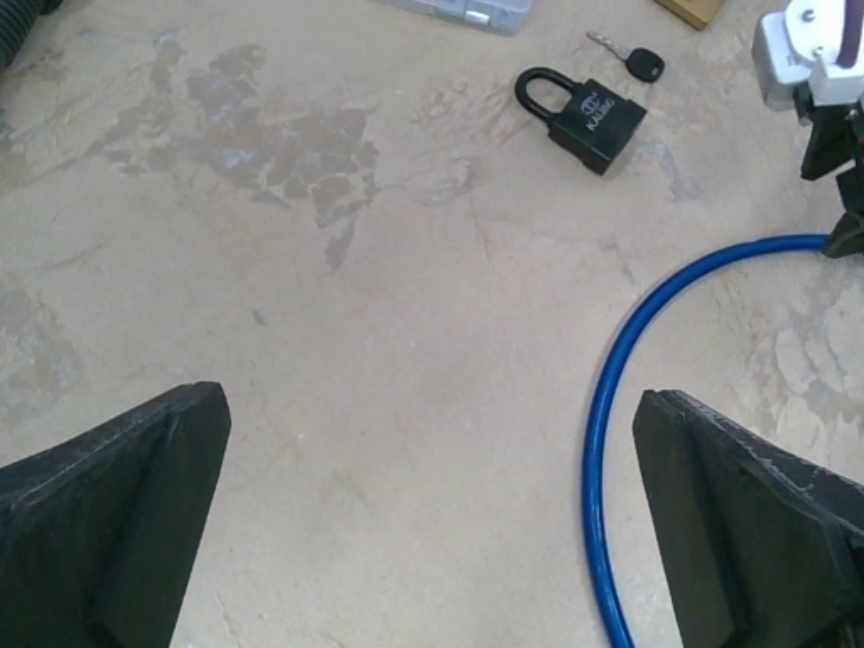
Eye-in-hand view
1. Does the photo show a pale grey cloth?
no
2. At which pixel can you see a black padlock, and how far away, in centimeters?
(591,118), 49.3 cm
